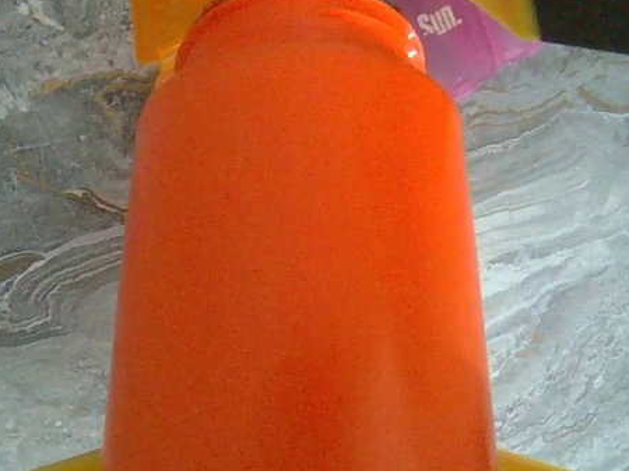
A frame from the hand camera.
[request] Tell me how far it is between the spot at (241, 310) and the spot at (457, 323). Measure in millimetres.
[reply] Roughly 26 millimetres.
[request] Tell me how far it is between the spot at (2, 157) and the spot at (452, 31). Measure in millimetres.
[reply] Roughly 114 millimetres.
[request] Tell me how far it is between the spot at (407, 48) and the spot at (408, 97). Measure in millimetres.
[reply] Roughly 19 millimetres.
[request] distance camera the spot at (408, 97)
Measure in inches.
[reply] Roughly 2.8 inches.
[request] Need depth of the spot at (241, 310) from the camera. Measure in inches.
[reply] Roughly 2.3 inches.
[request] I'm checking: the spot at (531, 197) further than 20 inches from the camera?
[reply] Nope.
